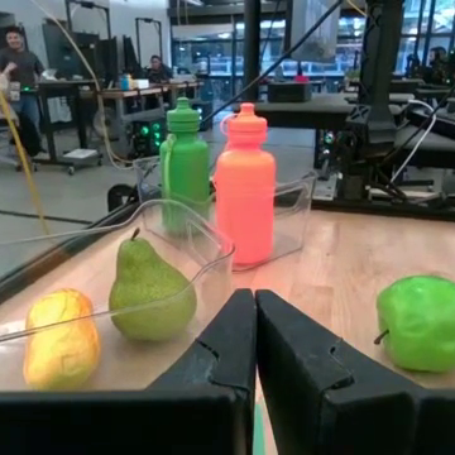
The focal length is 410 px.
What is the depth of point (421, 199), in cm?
69.2
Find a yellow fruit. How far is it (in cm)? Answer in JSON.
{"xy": [62, 358], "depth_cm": 29.7}
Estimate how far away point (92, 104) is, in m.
4.431
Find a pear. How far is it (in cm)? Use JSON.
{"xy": [152, 286], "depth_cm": 35.2}
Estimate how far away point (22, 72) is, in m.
4.079
